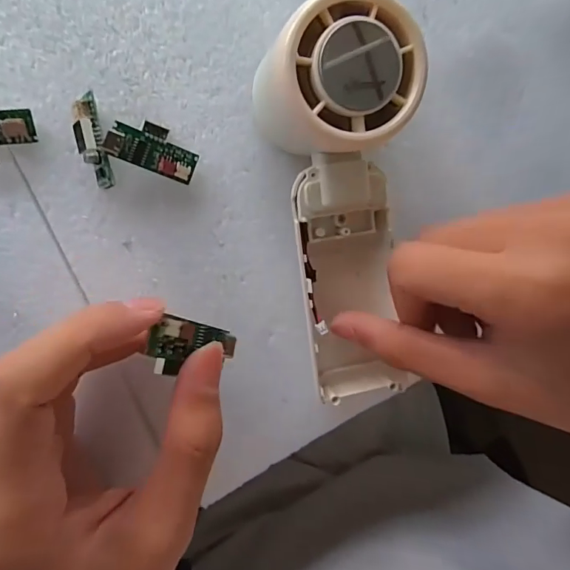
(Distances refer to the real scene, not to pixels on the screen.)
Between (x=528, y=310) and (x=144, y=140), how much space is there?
0.496ft

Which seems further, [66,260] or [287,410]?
[287,410]

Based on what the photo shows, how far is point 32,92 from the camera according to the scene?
0.171m

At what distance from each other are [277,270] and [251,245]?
0.017 metres

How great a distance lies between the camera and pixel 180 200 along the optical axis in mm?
192

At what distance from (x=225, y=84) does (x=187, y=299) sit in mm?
100

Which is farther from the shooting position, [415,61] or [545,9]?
[545,9]

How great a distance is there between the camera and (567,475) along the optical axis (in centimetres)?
58.9

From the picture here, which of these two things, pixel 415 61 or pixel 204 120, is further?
pixel 204 120

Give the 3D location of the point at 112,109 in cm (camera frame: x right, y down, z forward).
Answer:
(-7.7, -7.7, 18.1)

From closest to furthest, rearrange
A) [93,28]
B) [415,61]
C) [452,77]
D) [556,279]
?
[556,279], [415,61], [93,28], [452,77]

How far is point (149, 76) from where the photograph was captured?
7.23 inches

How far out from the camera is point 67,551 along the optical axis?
12.8 centimetres

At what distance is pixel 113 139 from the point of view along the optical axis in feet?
0.545

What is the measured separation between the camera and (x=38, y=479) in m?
0.119

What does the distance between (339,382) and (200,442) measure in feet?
0.282

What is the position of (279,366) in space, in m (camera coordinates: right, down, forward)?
(-0.004, 0.037, 0.210)

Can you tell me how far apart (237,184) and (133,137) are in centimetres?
5.0

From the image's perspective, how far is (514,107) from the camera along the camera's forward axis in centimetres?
23.2

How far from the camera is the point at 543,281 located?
0.438ft

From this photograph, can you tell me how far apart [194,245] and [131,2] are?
11.2 cm

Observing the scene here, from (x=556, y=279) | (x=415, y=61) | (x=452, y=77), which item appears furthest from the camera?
(x=452, y=77)

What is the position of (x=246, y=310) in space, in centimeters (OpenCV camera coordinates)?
(-1.8, 1.1, 20.4)
